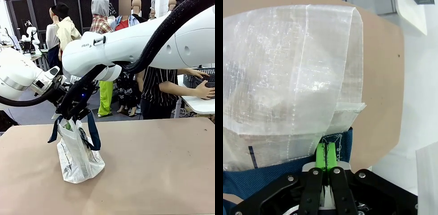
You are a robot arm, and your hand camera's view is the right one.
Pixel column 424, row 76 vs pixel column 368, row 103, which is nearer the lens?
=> Pixel column 368, row 103.
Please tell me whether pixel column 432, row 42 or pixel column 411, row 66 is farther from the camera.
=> Pixel column 411, row 66.
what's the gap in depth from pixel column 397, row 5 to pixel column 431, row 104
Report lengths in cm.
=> 45.9 cm.
